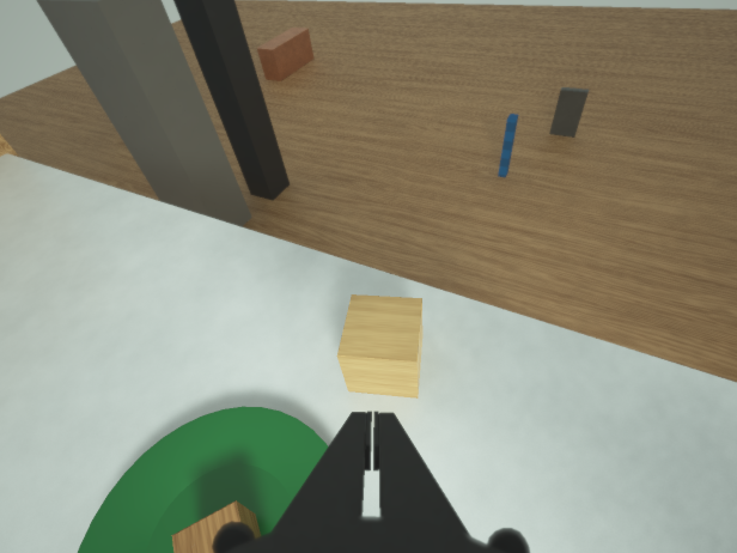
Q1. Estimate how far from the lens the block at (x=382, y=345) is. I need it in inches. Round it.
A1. 10 in.

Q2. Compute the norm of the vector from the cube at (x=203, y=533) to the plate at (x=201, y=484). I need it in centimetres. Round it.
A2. Approximately 6 cm.

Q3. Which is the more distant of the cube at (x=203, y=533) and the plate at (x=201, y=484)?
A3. The plate is deeper.

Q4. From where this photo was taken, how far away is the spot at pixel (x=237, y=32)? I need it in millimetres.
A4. 1514 mm or so.

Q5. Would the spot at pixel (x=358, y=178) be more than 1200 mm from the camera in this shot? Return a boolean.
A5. True

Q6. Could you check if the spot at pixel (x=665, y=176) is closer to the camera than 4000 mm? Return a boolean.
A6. True

